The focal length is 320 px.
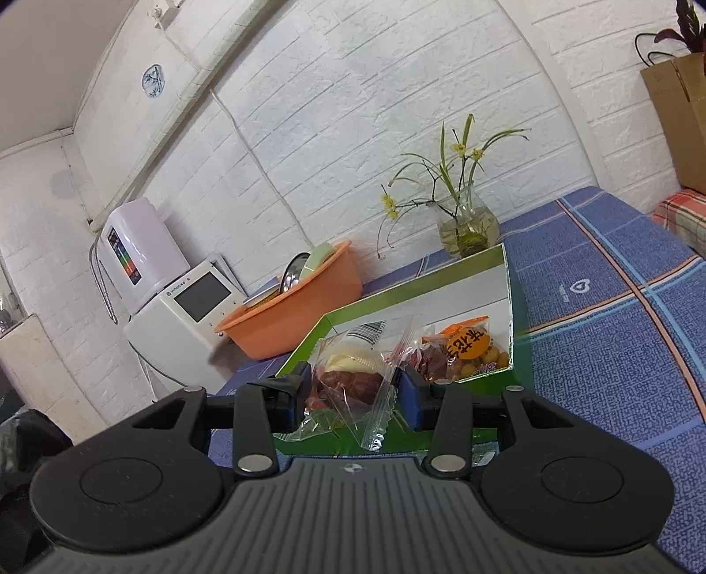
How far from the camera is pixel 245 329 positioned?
2.063 feet

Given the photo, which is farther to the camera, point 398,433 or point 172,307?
point 172,307

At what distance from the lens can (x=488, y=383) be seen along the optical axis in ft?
0.600

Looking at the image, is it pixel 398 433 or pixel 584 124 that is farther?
pixel 584 124

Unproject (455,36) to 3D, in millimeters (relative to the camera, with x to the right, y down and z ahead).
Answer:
(192, -475, 470)

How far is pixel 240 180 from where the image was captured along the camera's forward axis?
0.784 m

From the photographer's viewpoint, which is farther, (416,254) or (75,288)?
(75,288)

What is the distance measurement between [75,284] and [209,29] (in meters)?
0.963

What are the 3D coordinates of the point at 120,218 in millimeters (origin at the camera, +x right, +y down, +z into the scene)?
(-642, -187, 725)

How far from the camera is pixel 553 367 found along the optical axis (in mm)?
231

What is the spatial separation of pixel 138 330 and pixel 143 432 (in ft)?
3.417

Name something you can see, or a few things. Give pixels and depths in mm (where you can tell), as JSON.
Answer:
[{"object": "nut pack", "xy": [463, 353], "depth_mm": 253}, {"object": "clear pack", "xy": [353, 375]}]

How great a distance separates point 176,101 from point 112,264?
0.523 m

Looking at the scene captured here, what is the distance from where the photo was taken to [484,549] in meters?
0.034

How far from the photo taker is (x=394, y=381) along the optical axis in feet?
0.407

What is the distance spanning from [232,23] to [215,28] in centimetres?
6.0

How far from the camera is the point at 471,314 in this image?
1.245 feet

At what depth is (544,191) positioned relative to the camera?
0.552 meters
